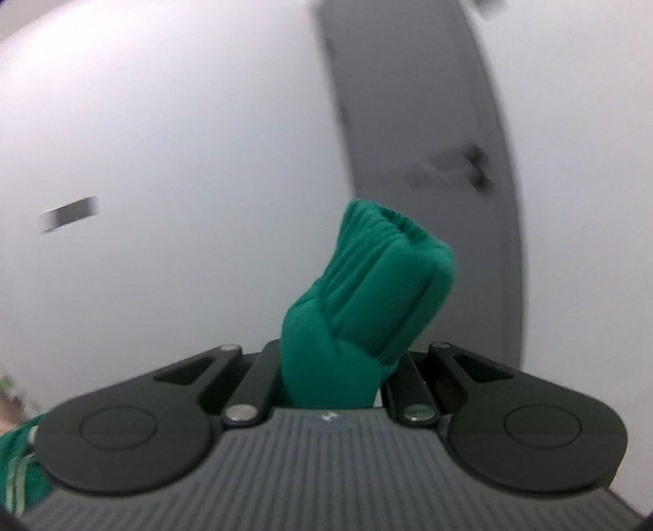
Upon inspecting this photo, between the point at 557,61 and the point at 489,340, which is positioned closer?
the point at 557,61

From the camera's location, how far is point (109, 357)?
3.887 ft

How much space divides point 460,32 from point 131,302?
1.658 meters

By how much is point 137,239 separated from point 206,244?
34.7 cm

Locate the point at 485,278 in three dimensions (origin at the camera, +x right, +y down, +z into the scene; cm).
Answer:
(42.1, 7.0, 76.1)

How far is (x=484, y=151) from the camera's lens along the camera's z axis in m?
0.666

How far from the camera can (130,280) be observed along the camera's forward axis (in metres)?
1.217

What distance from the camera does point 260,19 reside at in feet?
4.179

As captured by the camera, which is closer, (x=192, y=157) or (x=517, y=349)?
(x=517, y=349)

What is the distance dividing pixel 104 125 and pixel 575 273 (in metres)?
1.851

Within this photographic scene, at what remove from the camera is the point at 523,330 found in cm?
64.6

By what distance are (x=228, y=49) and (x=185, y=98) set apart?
13.74 inches

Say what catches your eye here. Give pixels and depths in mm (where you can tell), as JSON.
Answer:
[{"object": "white wall", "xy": [163, 163], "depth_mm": 1231}, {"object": "ribbed cuff", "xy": [367, 294]}]

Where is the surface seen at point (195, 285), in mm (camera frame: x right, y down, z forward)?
(-640, 155, 1331)

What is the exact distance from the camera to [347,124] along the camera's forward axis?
4.491 feet

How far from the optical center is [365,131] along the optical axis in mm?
1231

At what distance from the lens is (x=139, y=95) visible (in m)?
1.134

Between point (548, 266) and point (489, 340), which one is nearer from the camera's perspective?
point (548, 266)
